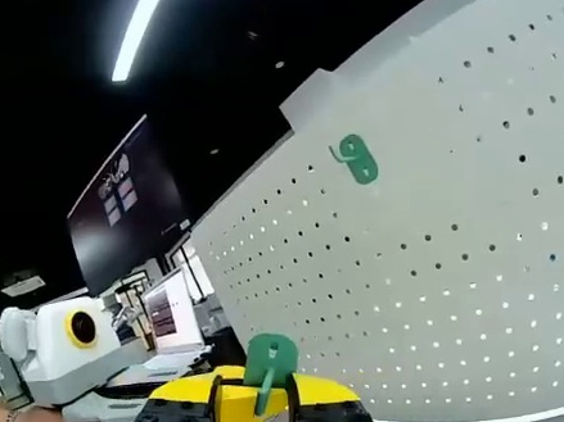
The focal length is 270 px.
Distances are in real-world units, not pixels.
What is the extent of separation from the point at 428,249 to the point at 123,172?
76.8cm

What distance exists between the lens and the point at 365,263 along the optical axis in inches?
9.85

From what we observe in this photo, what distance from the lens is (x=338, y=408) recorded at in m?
0.072

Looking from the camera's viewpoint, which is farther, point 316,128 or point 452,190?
point 316,128

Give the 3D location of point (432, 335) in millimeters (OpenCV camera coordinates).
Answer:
(147, 110, 210)

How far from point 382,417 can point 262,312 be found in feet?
0.759

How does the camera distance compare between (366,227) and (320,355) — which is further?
(320,355)

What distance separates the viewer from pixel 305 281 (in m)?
0.311

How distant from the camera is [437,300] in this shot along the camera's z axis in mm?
204

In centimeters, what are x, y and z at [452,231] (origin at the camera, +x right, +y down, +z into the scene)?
(13.8, 1.1, 18.8)

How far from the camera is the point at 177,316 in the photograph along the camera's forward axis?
724 millimetres

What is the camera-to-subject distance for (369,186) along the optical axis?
23.3 cm

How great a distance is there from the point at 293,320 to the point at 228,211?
174mm

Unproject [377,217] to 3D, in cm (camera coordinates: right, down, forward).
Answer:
(8.5, 0.4, 23.4)

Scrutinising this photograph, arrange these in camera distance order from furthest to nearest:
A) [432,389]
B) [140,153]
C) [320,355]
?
[140,153] → [320,355] → [432,389]

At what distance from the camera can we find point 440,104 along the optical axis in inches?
6.85

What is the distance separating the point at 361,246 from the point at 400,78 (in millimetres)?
156

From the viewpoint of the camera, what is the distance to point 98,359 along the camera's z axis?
0.116m

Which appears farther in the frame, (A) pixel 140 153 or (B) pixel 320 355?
(A) pixel 140 153

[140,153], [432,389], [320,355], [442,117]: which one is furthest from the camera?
[140,153]

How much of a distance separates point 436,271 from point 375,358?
0.417ft

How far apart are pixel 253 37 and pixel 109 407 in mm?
2745

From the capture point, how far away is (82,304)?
0.123 m
